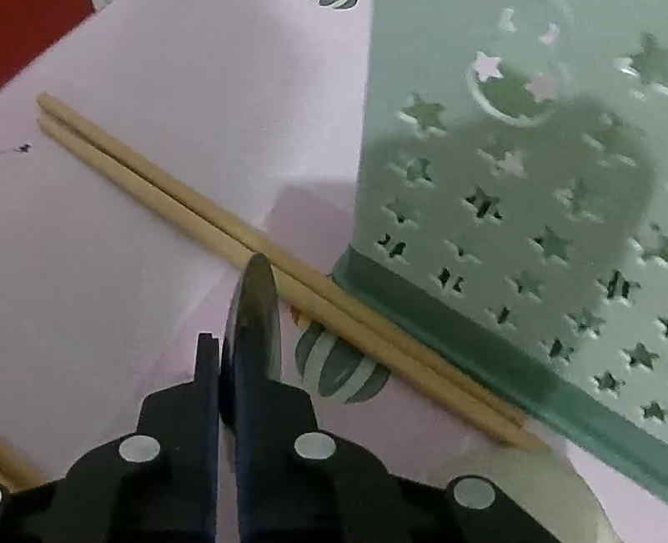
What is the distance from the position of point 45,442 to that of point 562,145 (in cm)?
16.8

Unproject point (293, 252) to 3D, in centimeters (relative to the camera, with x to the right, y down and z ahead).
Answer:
(-1.4, -0.7, 18.7)

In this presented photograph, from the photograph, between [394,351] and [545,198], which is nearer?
[545,198]

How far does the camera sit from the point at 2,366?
0.498ft

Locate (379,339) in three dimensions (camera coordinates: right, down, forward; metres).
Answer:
(0.015, 0.022, 0.170)

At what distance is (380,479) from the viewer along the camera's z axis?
0.078 metres

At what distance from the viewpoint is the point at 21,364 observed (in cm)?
15.4

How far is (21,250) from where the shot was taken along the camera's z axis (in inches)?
6.94

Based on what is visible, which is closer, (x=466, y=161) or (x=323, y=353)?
(x=466, y=161)

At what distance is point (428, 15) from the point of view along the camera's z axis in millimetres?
103

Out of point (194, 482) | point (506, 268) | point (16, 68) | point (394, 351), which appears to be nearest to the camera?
point (194, 482)

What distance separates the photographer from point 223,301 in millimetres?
176

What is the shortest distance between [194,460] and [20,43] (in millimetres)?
1206

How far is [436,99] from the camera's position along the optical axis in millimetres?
119

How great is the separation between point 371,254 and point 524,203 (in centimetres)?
5.8

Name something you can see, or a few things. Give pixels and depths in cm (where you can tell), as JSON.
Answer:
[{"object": "pink table", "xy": [144, 48], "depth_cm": 24.8}, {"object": "metal spoon", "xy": [257, 311]}, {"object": "mint-green perforated basket", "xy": [645, 215], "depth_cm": 10.6}]

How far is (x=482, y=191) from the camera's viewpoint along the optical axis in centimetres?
13.1

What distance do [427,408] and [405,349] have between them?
2.1 cm
